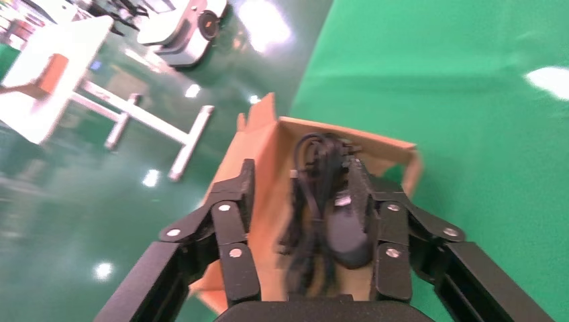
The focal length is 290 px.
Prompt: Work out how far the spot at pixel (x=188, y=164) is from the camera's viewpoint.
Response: 157.5 centimetres.

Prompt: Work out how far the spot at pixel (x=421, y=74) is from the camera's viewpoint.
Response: 35.6 centimetres.

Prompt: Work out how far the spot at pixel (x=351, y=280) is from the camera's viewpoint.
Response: 31.0 centimetres.

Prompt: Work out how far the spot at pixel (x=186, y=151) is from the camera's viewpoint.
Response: 159.8 centimetres.

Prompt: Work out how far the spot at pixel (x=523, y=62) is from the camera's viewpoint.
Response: 30.4 centimetres.

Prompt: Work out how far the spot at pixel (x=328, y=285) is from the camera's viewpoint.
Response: 31.5 centimetres.

